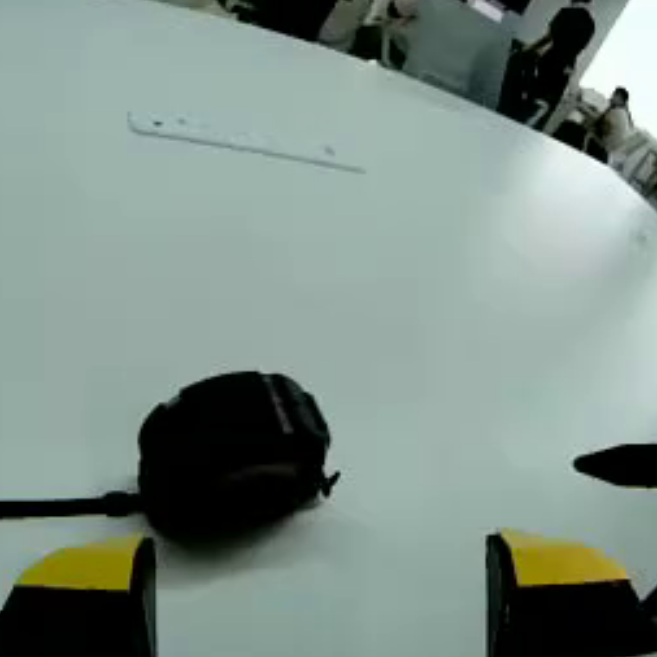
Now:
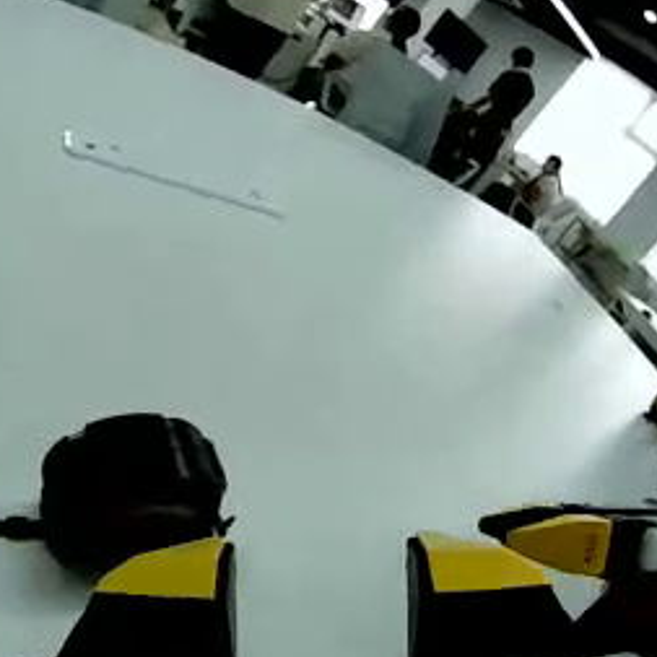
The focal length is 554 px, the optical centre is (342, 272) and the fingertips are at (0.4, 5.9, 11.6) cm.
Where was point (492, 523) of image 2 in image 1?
[587, 462]
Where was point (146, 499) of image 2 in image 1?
[249, 460]
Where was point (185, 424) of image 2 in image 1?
[285, 379]
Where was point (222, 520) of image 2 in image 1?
[326, 478]
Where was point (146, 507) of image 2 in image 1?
[249, 468]
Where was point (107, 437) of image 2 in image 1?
[204, 400]
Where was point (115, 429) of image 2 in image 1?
[212, 391]
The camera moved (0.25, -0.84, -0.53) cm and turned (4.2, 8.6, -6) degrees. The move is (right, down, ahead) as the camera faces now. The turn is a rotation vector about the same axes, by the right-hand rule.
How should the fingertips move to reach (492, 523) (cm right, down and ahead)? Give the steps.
In image 1: (587, 462)
Lens distortion: too large to triangulate
Depth ~ 30.5 cm
Right of the camera ~ 9.2 cm
Down from the camera ~ 15.3 cm
Offset = (right, down, depth) - fingertips = (9.2, 15.3, 30.5) - (0.4, 5.9, 11.6) = (8.8, 9.4, 18.9) cm
Between the fingers? no
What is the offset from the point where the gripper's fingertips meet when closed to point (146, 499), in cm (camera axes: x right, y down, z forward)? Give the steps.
In image 1: (249, 460)
Lens distortion: too large to triangulate
Depth ~ 21.1 cm
Right of the camera ~ -8.3 cm
Down from the camera ~ 9.7 cm
Offset = (right, down, depth) - fingertips = (-8.3, 9.7, 21.1) - (0.4, 5.9, 11.6) = (-8.7, 3.8, 9.5) cm
Between the fingers? no
